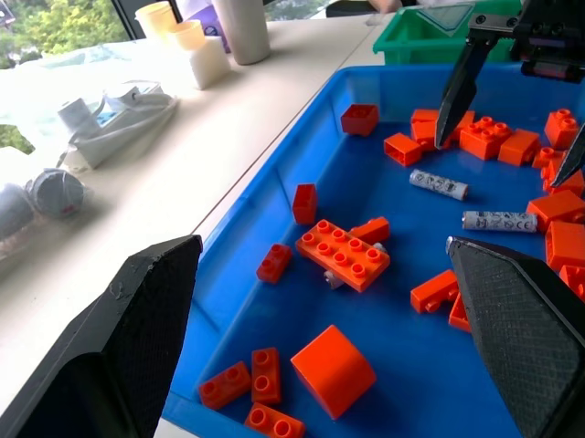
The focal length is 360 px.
How much distance separates the camera from point [25, 107]? In inches, please. Answer in a sentence. -> In camera coordinates, point [25, 107] has a depth of 15.8 inches.
distance camera point [135, 152]
In inches, please. Answer in a sentence. -> By my estimate, point [135, 152] is 18.1 inches from the camera.
How far is point [406, 276] from where the picture was taken? In inches, please. Answer in a sentence. -> In this image, the depth of point [406, 276] is roughly 9.3 inches.
